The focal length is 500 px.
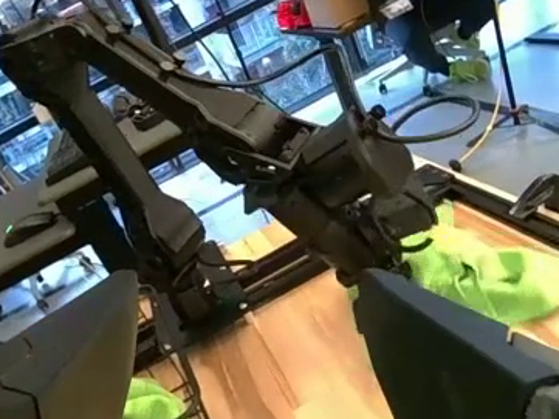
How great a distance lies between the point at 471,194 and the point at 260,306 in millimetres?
300

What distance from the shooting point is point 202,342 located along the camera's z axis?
2.056 ft

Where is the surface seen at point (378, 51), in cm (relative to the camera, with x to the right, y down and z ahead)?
(67.2, -109.7, 358.9)

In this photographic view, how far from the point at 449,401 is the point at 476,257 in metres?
0.524

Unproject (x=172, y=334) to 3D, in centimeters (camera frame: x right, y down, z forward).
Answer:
(-13.4, 15.7, 61.8)

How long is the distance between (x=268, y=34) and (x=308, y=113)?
61.9 centimetres

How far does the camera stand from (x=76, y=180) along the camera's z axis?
3.167 feet

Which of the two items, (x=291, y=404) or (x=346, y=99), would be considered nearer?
(x=291, y=404)

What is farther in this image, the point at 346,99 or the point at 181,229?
the point at 346,99

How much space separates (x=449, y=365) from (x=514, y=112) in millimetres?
2743

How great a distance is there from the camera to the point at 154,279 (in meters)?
0.602

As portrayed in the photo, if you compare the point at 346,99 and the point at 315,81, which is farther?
the point at 315,81

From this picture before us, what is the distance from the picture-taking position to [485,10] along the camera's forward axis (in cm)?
281.7

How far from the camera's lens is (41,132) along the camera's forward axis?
3207 mm

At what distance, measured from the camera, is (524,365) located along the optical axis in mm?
70

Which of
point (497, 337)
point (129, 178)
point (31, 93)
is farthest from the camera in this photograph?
point (129, 178)

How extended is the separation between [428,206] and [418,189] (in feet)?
0.058

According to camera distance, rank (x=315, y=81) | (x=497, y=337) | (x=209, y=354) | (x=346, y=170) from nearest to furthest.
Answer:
(x=497, y=337) < (x=346, y=170) < (x=209, y=354) < (x=315, y=81)

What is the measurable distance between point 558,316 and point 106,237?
79.1 centimetres

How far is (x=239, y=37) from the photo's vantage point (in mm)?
3462

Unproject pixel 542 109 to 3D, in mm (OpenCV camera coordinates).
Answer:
(1240, -482, 2572)

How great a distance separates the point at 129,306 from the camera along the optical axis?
89 millimetres

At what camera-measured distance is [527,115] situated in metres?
2.573
